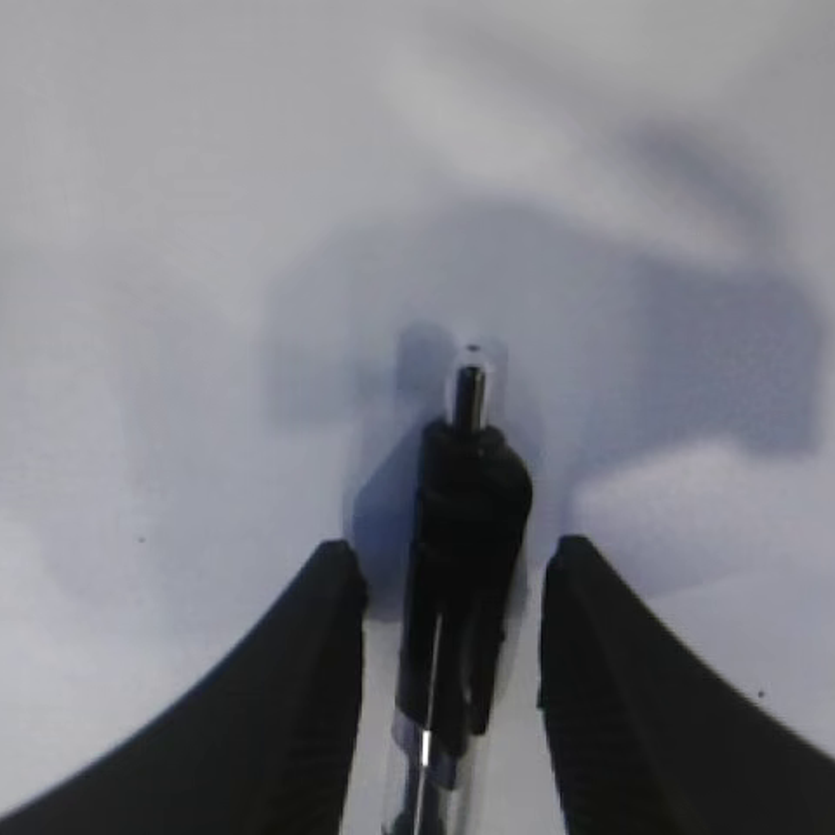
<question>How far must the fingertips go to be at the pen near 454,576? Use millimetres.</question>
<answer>The separation between the fingertips and the pen near 454,576 measures 4 mm.</answer>
